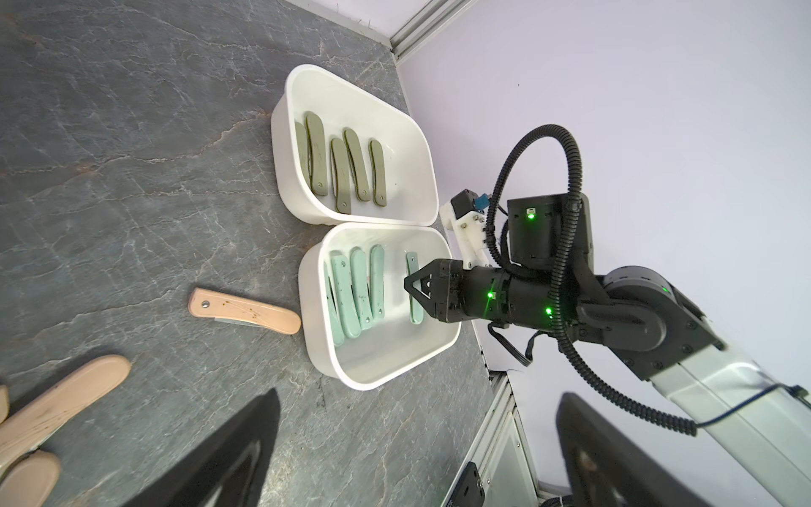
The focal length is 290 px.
Distance from the end of the fingers to the white box at (317, 92), please. 35.3 cm
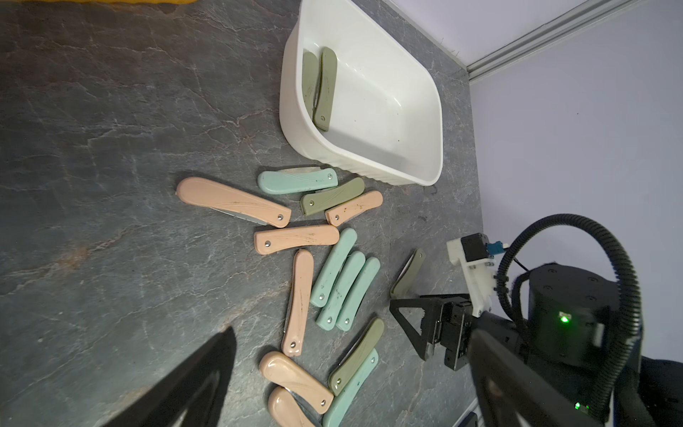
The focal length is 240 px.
Distance from the end of the fingers to the white storage box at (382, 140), please. 32.4 cm
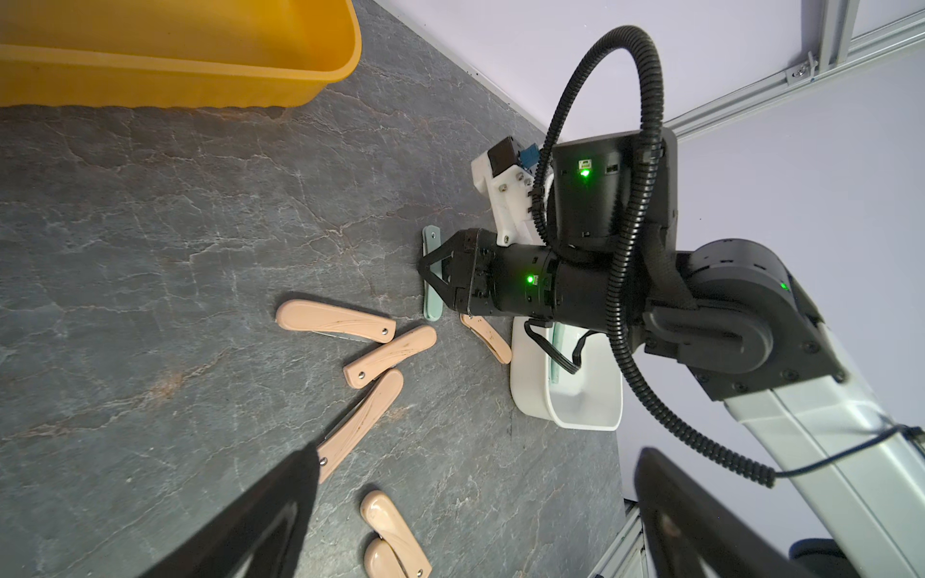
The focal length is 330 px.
Distance from the end of the fingers to the yellow box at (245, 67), please. 23.4 cm
